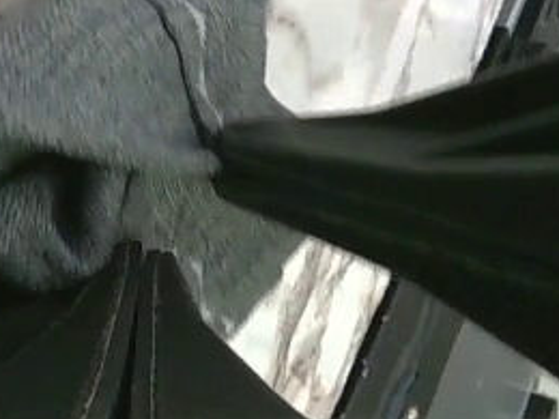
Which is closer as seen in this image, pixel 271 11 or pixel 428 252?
pixel 428 252

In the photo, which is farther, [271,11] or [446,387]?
[446,387]

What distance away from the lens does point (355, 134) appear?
0.486 feet

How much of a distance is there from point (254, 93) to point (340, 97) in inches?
4.32

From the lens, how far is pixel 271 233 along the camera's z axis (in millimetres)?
181

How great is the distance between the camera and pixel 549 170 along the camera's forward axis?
4.56 inches

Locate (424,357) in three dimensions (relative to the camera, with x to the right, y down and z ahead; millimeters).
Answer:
(72, 75, 443)

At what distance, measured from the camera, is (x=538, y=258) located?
0.391 feet

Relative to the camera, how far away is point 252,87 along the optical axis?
16.1cm

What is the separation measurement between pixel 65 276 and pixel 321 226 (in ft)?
0.14

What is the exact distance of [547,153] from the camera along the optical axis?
0.453ft

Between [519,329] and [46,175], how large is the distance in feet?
0.23

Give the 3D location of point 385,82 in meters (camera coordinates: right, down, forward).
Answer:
(0.037, -0.045, 0.302)

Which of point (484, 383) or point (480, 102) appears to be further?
point (484, 383)

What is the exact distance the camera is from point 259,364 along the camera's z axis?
10.19 inches

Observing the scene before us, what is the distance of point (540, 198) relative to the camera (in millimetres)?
117

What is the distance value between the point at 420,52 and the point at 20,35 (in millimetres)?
232

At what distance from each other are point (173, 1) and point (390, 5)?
6.40 inches

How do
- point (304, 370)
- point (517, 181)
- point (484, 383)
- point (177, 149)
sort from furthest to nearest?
point (484, 383) → point (304, 370) → point (177, 149) → point (517, 181)

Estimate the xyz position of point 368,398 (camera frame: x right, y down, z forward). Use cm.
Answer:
(3.8, 8.2, 37.9)

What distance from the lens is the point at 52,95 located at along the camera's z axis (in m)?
0.12

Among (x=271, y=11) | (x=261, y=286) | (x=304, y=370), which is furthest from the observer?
(x=304, y=370)
